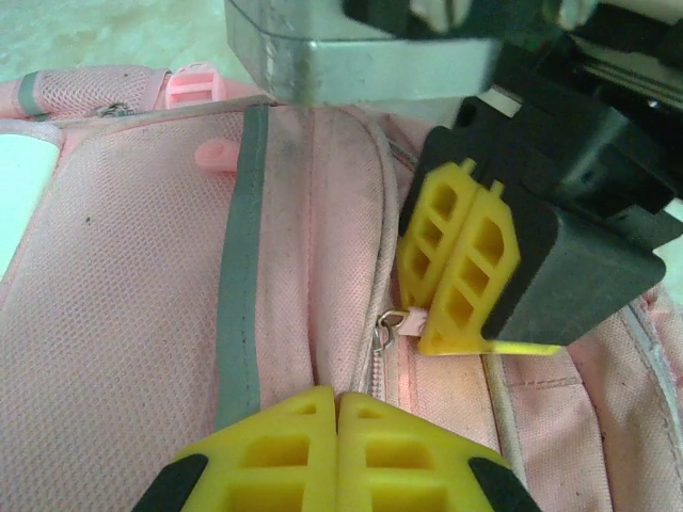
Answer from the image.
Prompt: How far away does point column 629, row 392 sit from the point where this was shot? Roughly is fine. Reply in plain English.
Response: The camera is 12 cm from point column 629, row 392.

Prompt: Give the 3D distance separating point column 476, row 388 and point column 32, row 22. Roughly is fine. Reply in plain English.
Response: Around 47 cm.

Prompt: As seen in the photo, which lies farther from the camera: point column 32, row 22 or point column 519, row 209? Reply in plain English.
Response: Looks like point column 32, row 22.

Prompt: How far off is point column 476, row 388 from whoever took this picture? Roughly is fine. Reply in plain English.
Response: Close to 13 cm.

